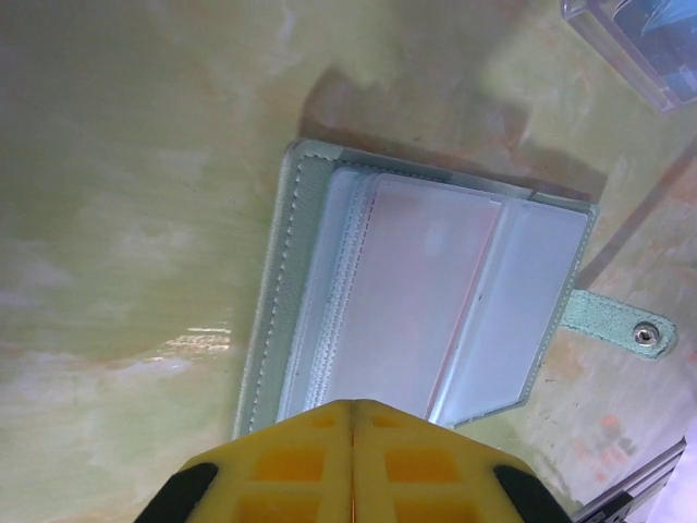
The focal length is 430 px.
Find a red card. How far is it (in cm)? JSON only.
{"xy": [419, 294], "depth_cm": 13.1}
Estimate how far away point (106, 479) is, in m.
0.104
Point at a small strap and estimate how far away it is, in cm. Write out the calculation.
Pixel: (621, 325)
Edge pixels: (613, 344), (628, 305)
Span in pixels = √((628 − 613)² + (344 − 305)²) = 42 px
Real span ≈ 2.0 cm
Distance from the camera = focal length × real span / span in pixels = 430 × 2.0 / 42 = 20.5 cm
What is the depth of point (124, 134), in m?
0.081
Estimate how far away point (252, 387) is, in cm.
11.7
